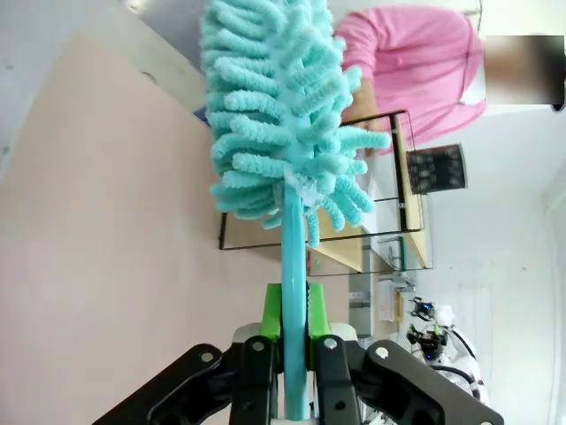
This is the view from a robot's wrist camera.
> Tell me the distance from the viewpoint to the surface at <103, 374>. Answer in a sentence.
It's about 0.336 m away.
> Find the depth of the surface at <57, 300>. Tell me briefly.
Roughly 0.301 m.
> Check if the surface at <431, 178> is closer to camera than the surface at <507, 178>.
Yes.
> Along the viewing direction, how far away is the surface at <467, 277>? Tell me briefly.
Roughly 3.304 m from the viewpoint.
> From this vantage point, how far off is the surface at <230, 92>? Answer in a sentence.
The depth is 0.135 m.
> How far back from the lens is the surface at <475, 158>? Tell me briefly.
Approximately 2.839 m.
